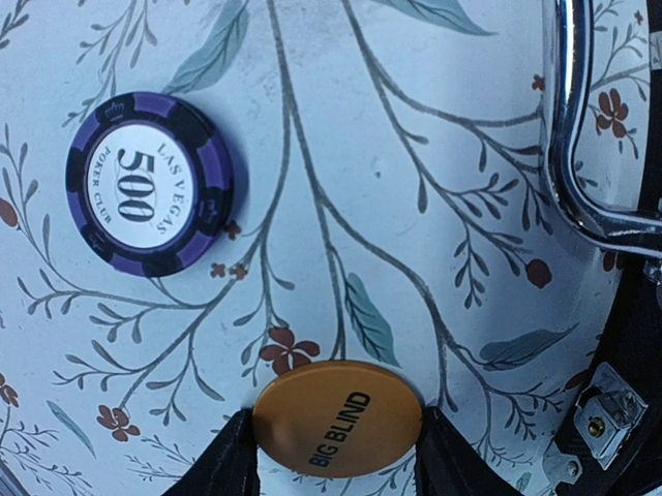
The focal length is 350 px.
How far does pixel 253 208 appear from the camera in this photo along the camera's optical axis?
0.240 ft

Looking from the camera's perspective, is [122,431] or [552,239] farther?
[122,431]

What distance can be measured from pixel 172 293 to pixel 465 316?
0.238ft

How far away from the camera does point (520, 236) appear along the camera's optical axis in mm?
76

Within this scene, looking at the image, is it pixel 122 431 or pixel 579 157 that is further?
pixel 122 431

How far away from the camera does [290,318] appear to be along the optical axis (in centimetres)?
8.2

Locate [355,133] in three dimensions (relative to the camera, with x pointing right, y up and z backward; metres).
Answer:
(0.005, 0.022, -0.068)

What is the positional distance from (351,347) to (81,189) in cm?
7.4

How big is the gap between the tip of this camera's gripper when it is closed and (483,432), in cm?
4.9

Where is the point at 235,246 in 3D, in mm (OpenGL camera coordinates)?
(-21, 0, -76)

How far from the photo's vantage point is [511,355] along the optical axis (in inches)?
3.45

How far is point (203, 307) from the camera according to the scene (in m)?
0.081

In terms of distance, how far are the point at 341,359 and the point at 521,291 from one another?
4.9 cm

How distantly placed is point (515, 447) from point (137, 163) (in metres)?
0.145

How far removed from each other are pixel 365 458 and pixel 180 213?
0.087 meters

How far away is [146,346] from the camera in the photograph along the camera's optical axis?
0.278ft

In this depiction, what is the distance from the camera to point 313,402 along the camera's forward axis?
8.7 centimetres

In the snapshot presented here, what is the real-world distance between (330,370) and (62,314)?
0.262 feet

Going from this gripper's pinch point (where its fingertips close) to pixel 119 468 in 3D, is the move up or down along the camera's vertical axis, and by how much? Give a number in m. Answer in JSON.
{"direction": "down", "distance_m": 0.039}

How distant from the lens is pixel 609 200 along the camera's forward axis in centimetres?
7.3

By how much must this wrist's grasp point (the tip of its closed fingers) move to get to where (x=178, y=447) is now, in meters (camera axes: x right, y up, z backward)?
(-0.054, -0.017, -0.005)

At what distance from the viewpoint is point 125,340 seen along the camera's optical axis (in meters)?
0.084

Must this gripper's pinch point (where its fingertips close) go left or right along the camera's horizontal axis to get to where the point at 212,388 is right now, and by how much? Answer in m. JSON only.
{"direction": "left", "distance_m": 0.035}

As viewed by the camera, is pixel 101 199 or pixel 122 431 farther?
pixel 122 431

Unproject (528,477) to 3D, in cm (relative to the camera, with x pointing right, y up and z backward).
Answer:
(8.3, -9.8, -11.1)
